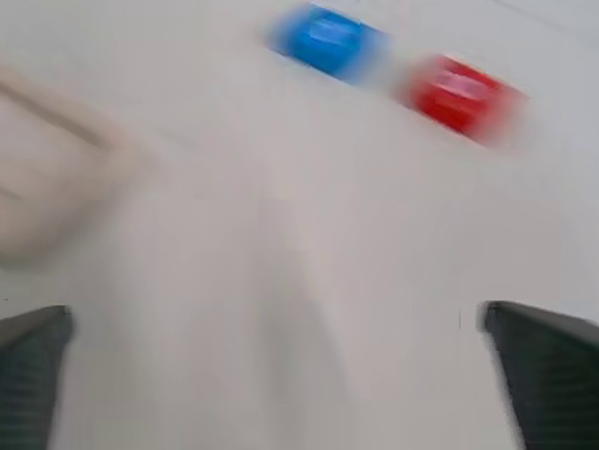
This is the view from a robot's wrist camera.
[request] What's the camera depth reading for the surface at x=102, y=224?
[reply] around 182 millimetres
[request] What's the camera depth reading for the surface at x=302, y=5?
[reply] around 287 millimetres
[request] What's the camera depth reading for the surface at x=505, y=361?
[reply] around 100 millimetres
